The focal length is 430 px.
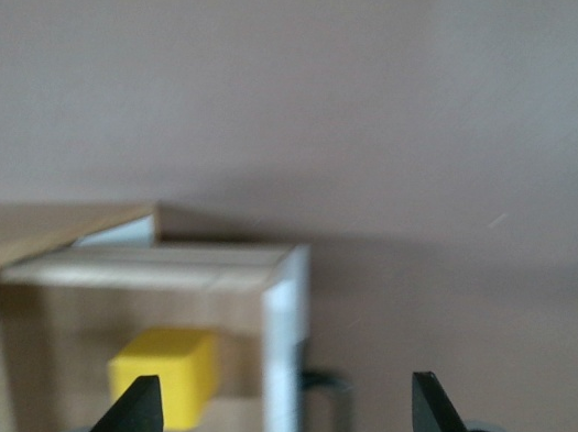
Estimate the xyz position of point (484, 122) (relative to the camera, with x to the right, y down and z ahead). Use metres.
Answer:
(0.169, -0.081, 0.358)

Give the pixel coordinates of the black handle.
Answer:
(342, 428)

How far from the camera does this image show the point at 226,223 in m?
0.424

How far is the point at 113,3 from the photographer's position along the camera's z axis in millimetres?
410

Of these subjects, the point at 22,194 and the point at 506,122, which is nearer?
the point at 506,122

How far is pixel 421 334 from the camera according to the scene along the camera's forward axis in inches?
15.77

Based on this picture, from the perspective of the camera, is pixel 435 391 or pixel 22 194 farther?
pixel 22 194

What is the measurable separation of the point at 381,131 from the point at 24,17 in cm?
36.1

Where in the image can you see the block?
(165, 377)

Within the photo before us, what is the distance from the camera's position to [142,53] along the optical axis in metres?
0.413

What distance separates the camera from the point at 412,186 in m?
0.380

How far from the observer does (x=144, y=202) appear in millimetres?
437

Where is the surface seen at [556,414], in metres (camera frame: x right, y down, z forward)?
(0.256, 0.191, 0.385)

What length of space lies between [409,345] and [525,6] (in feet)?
1.034

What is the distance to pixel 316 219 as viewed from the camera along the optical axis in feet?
1.326

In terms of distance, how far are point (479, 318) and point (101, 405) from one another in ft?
1.097

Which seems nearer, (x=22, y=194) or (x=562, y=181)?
(x=562, y=181)

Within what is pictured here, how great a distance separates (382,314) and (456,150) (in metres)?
0.169

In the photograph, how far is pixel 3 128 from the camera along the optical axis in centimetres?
45.8
